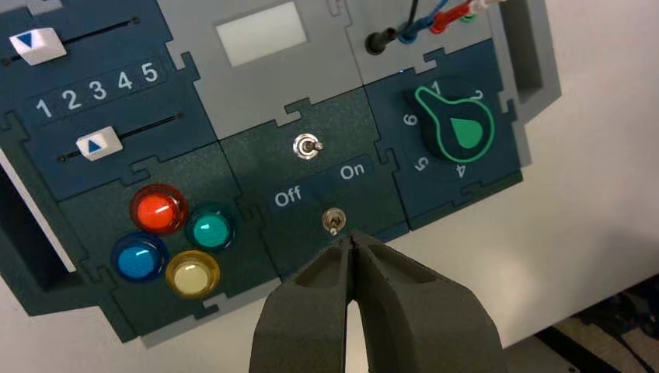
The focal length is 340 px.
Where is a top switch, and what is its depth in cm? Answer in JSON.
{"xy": [308, 145], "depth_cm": 22.0}
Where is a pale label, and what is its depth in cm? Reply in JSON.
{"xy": [261, 33], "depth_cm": 20.3}
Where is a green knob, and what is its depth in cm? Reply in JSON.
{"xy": [458, 127], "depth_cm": 21.7}
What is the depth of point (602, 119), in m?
0.362
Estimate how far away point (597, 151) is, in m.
0.368
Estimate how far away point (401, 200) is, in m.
0.242
